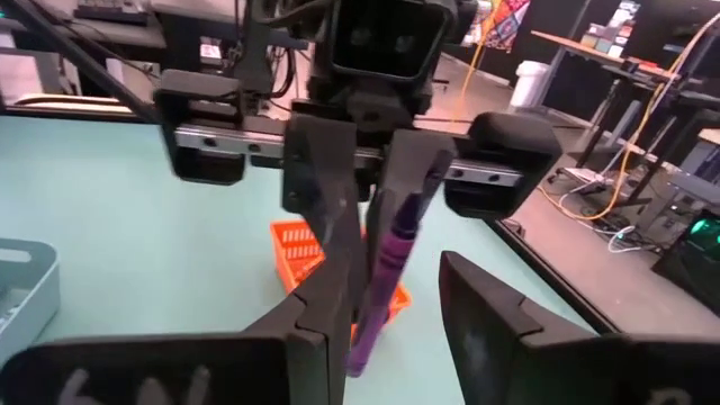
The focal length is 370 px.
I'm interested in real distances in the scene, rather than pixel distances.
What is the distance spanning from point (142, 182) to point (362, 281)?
1.699ft

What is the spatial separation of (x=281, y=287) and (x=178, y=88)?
0.305 meters

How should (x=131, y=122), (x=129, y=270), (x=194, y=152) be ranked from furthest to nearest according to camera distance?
(x=131, y=122) → (x=129, y=270) → (x=194, y=152)

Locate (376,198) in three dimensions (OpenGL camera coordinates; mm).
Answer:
(4, 2, -143)

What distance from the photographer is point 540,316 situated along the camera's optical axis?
0.066 meters

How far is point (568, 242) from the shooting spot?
244.5cm

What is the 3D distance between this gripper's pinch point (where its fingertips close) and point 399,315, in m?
0.341

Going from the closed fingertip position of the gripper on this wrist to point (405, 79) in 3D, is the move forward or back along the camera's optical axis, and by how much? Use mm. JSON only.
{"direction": "forward", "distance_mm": 64}

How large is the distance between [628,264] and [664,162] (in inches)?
39.55

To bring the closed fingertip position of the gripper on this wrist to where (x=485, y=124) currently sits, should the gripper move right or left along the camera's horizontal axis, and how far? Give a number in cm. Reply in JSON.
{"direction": "right", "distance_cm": 5.0}

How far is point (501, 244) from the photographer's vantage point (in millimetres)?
612

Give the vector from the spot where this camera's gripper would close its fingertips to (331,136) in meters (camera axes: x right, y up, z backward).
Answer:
(-0.025, 0.047, -0.043)

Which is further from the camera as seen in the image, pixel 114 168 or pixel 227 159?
pixel 114 168

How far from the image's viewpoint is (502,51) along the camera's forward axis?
540.4cm

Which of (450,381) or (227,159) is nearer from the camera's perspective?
(227,159)

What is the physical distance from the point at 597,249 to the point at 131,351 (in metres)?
2.915

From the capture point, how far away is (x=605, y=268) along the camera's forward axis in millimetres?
2269

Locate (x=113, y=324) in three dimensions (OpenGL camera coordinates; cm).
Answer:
(-23.4, -11.2, -33.2)

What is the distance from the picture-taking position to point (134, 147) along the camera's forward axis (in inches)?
23.43

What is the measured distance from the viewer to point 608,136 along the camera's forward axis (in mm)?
3601

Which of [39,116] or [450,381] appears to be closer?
[450,381]

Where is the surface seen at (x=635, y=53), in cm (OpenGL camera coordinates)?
(222.5, 124.5, -297.0)

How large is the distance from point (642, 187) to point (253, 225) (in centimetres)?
332.7

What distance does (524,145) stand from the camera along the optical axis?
179 millimetres

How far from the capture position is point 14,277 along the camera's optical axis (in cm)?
32.4

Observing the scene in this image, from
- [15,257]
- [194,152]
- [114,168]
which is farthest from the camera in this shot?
[114,168]

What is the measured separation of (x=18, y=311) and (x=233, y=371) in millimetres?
336
